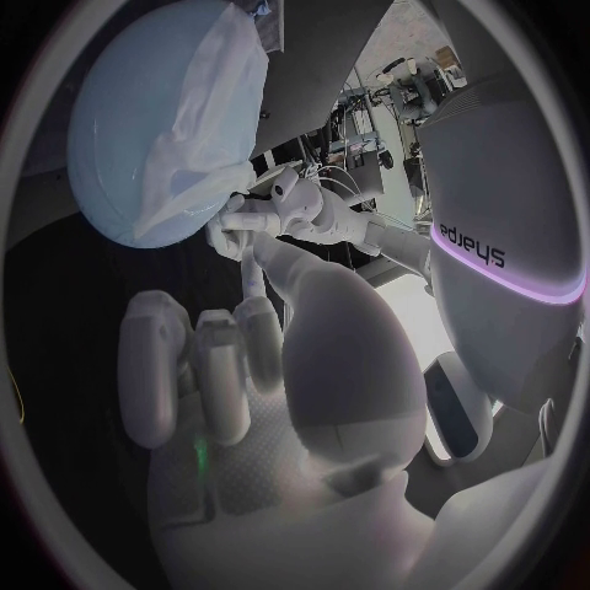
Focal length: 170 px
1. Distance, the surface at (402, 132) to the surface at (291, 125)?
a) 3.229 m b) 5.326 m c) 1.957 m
a
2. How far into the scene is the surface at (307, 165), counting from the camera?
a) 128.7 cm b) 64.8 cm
a
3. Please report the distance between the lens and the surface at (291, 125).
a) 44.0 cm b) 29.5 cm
a
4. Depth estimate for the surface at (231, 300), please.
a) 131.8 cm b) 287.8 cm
a
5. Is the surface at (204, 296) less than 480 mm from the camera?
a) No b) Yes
a
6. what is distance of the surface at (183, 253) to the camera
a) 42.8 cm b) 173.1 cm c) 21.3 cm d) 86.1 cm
d
